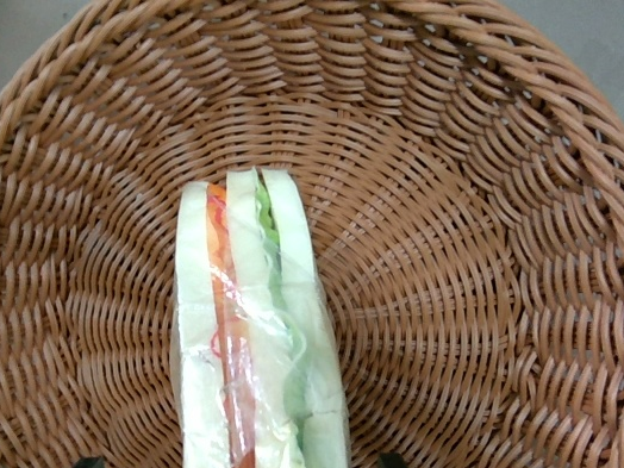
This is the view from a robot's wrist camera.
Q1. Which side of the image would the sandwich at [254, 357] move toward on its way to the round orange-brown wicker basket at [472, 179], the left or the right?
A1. right

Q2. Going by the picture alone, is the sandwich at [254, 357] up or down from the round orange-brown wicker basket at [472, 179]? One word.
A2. down

